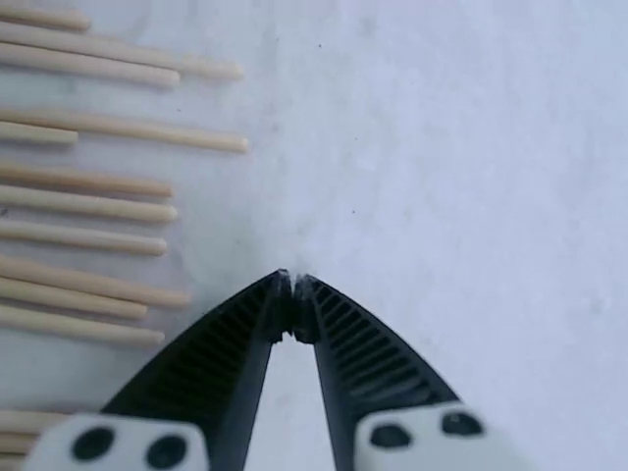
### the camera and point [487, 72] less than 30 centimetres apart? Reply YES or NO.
YES

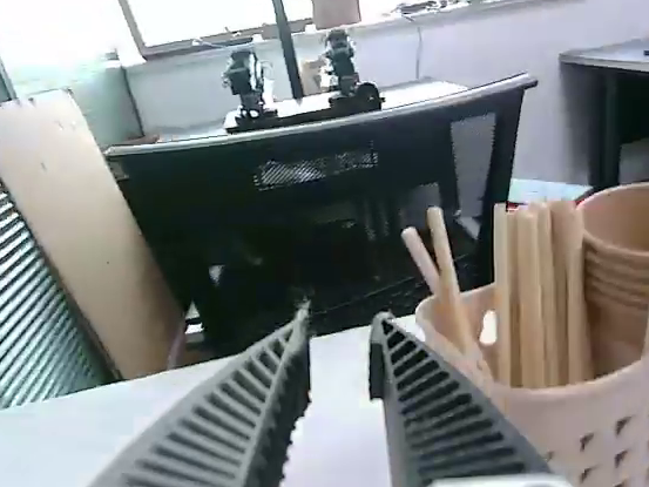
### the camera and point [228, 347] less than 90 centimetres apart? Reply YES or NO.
YES

